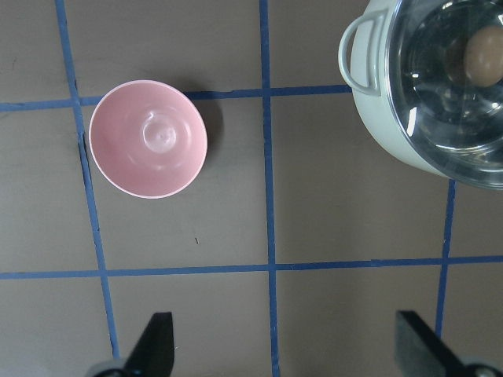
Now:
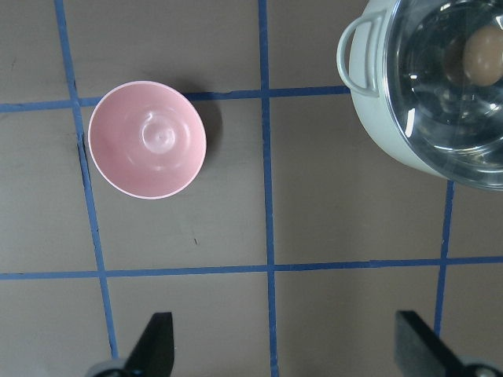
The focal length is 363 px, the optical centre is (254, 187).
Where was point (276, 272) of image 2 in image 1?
[277, 272]
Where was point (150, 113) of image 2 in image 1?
[151, 112]
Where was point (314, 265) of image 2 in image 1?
[315, 264]
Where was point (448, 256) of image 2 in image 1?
[449, 255]
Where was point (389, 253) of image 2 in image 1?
[390, 252]
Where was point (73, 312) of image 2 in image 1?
[74, 311]
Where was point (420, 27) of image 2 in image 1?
[422, 25]
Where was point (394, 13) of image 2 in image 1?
[396, 12]
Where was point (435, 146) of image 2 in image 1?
[437, 145]
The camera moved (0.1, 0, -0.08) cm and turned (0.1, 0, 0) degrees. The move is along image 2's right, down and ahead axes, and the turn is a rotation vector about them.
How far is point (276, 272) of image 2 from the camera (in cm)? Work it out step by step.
In image 1: (277, 272)
Lens distortion: small
Without the rotation = (277, 272) rotated by (-0.1, 0, 0) degrees = (277, 273)
Shift in x = 277 - 276 = 1 px, too small to triangulate
Estimated depth: about 51.0 cm
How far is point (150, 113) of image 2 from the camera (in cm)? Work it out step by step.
In image 1: (151, 112)
Lens distortion: small
Without the rotation = (151, 112) rotated by (-0.1, 0, 0) degrees = (151, 113)
Shift in x = 151 - 150 = 1 px, too small to triangulate
Estimated depth: about 44.5 cm
